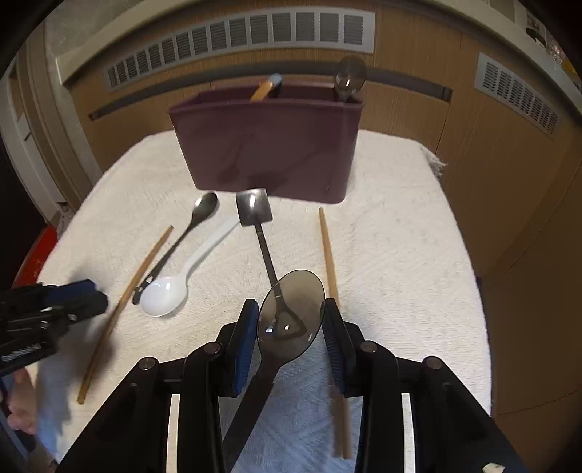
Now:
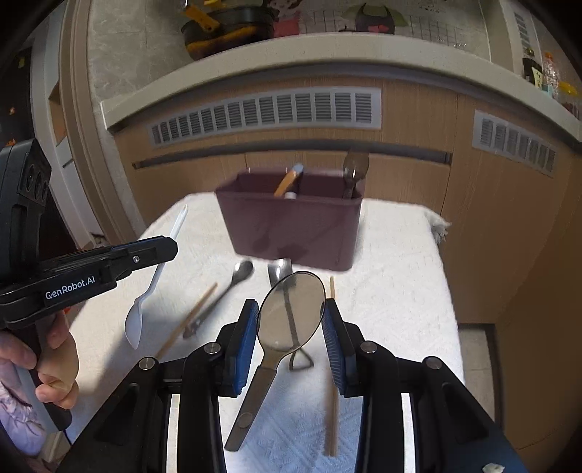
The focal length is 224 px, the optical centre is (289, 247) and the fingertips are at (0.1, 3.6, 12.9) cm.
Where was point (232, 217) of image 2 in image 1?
[191, 141]
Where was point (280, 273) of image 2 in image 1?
[252, 207]
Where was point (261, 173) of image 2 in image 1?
[228, 88]
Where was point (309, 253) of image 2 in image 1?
[289, 182]
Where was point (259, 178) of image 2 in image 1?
[226, 93]
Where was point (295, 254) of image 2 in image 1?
[271, 183]
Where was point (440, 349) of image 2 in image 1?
[462, 303]
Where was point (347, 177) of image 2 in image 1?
[339, 87]
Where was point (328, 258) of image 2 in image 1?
[314, 187]
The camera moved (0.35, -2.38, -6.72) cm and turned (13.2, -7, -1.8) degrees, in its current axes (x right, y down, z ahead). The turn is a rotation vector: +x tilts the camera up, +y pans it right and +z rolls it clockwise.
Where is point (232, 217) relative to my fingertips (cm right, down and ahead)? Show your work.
Same point in image 1: (191, 141)
Lens distortion: too large to triangulate
Depth by eye ≈ 28.9 cm
Right of the camera = (x - centre x) * depth / focal length = (232 - 289) * 28.9 / 224 = -7.4 cm
Down from the camera = (y - centre y) * depth / focal length = (217 - 247) * 28.9 / 224 = -3.9 cm
From the fingertips = (right, down, depth) - fingertips = (-7.4, -3.9, 28.9) - (0.1, 3.6, 12.9) = (-7.5, -7.5, 16.0) cm
Would the fingertips close on that exact spot? no
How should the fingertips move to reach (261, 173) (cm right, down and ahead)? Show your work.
Same point in image 1: (228, 88)
Lens distortion: too large to triangulate
Depth by eye ≈ 31.8 cm
Right of the camera ≈ -4.1 cm
Down from the camera ≈ -10.9 cm
From the fingertips = (right, down, depth) - fingertips = (-4.1, -10.9, 31.8) - (0.1, 3.6, 12.9) = (-4.2, -14.5, 18.9) cm
Would the fingertips close on that exact spot? no
